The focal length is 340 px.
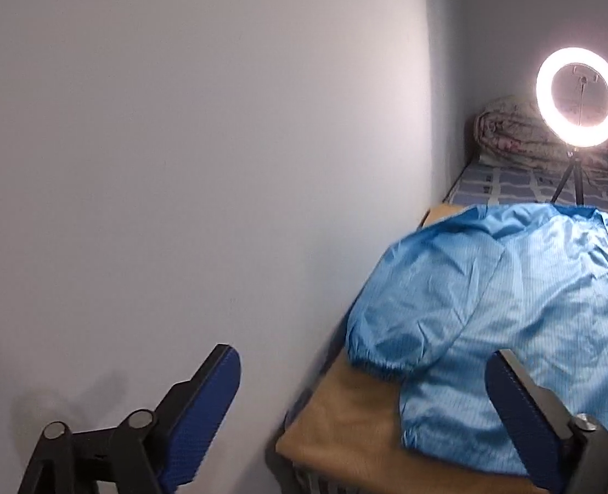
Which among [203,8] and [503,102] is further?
[503,102]

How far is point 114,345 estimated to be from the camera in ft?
0.653

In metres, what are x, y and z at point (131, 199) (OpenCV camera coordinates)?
(-0.115, -0.032, 0.202)

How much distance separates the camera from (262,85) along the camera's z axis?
290 mm

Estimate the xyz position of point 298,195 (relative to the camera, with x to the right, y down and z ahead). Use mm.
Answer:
(-7, -56, 367)

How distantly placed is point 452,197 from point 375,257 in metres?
0.565

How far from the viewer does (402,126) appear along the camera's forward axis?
2.029 ft

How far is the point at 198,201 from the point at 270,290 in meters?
0.130

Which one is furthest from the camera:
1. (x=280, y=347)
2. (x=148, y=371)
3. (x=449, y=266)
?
(x=449, y=266)

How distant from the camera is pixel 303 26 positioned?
1.047 ft

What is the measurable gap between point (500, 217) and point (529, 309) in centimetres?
34.6

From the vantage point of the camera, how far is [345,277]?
485 mm

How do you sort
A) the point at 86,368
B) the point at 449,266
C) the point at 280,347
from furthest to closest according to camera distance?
the point at 449,266, the point at 280,347, the point at 86,368

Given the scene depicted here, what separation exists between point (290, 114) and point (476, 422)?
380 mm

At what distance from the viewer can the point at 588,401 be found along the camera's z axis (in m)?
0.253

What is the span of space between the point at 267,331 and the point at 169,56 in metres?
0.272

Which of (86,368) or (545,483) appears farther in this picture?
(86,368)

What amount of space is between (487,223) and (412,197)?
0.578 feet

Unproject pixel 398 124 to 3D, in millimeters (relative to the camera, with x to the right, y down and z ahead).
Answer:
(173, -235, 599)

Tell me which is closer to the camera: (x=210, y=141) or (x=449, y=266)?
(x=210, y=141)

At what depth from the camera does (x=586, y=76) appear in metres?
0.571

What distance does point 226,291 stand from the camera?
0.961 ft

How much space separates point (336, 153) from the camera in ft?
1.394
